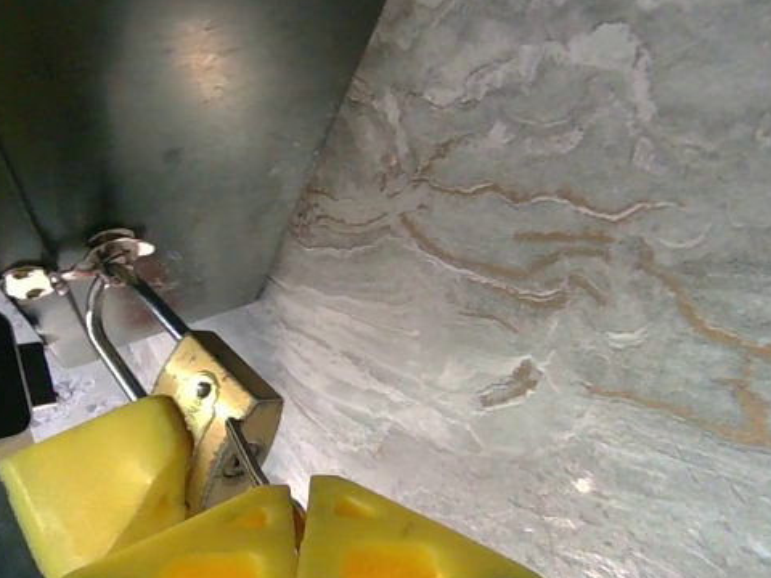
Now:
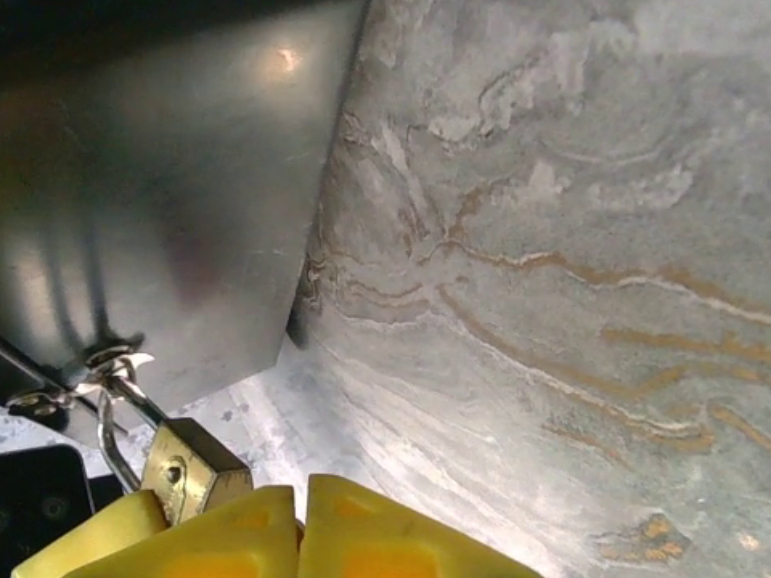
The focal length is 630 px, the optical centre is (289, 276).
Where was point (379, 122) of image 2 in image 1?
[384, 88]
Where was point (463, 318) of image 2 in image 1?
[416, 237]
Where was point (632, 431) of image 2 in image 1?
[520, 302]
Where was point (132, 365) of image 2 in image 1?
[131, 255]
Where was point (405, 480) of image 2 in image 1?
[324, 391]
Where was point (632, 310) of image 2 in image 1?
[535, 218]
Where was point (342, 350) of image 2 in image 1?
[293, 280]
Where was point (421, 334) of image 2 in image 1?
[376, 255]
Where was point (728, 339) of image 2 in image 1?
[585, 231]
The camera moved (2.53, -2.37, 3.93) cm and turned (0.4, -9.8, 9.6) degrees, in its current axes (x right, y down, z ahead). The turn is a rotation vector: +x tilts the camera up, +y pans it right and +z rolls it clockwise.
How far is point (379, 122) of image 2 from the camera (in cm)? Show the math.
In image 1: (384, 88)
Lens distortion: small
With the camera's turn undone = (384, 88) rotated by (-0.4, 9.8, -9.6) degrees = (463, 63)
Shift in x = 463 − 379 = 84 px
Pixels from centre = 463 − 289 = 174 px
Depth = (focal length × move right − pixels from centre × move ahead) / shift = (630 × 2.53 − 174 × 3.93) / 84 = (1593.9 − 683.82) / 84 = 910.08 / 84 = 10.8 cm
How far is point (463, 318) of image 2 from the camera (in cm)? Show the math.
In image 1: (416, 237)
Lens distortion: small
With the camera's turn undone = (416, 237) rotated by (-0.4, 9.8, -9.6) degrees = (524, 209)
Shift in y = 209 − 318 = -109 px
Pixels from centre = 209 − 276 = -67 px
Depth = (focal length × move down − pixels from centre × move ahead) / shift = (630 × (-2.37) − (-67) × 3.93) / (-109) = (-1493.1 − (-263.31)) / (-109) = -1229.79 / (-109) = 11.3 cm
